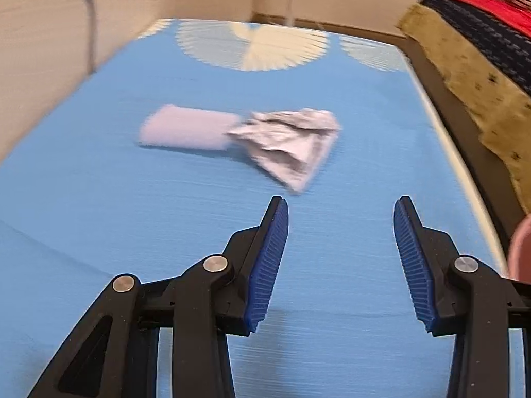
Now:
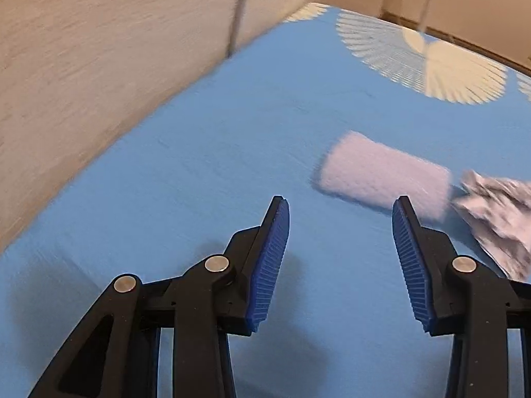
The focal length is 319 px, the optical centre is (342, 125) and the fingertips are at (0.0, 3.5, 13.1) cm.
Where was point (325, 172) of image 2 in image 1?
[144, 133]
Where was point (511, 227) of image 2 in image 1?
[278, 143]
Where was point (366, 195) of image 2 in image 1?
[173, 142]
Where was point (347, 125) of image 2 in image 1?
[168, 102]
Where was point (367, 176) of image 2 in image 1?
[174, 130]
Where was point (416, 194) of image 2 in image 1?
[205, 134]
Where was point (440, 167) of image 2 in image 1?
[230, 114]
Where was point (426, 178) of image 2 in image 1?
[215, 122]
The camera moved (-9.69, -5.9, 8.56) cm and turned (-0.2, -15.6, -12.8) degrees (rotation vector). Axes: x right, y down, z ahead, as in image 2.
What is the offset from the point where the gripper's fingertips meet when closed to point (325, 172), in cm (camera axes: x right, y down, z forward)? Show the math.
Match in image 1: (144, 133)
Lens distortion: too large to triangulate
Estimated depth ≈ 21.1 cm
Right of the camera = (x - centre x) · depth / focal length = (325 - 342) · 21.1 / 319 = -1.1 cm
Down from the camera = (y - centre y) · depth / focal length = (172 - 125) · 21.1 / 319 = 3.1 cm
From the fingertips = (right, down, depth) - fingertips = (-1.1, 3.1, 21.1) - (0.0, 3.5, 13.1) = (-1.1, -0.4, 8.0) cm
Between the fingers? no
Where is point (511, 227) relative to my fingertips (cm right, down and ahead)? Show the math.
Match in image 1: (278, 143)
Lens distortion: too large to triangulate
Estimated depth ≈ 18.5 cm
Right of the camera ≈ 11.4 cm
Down from the camera ≈ 6.9 cm
From the fingertips = (right, down, depth) - fingertips = (11.4, 6.9, 18.5) - (0.0, 3.5, 13.1) = (11.4, 3.4, 5.4) cm
Between the fingers? no
